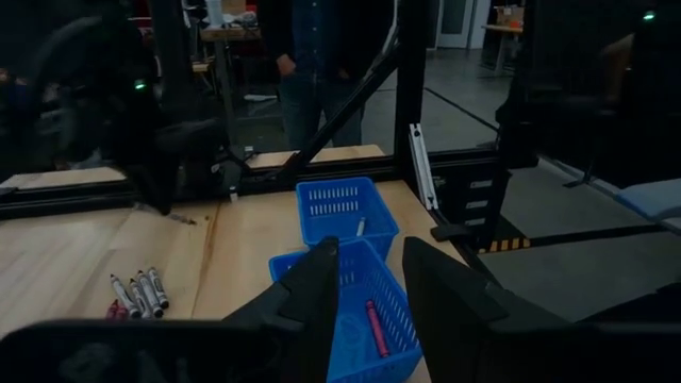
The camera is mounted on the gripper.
(1) If the silver-grey crayon at pixel [154, 277] shifted slightly right in the frame, would the horizontal distance between the silver-grey crayon at pixel [154, 277] and the red crayon at pixel [377, 330] shrink?
Solution: yes
(2) If the red crayon at pixel [377, 330] were in the middle of the frame, which direction, left or right, would the camera turn to put the silver-grey crayon at pixel [154, 277] there instead?
Solution: left
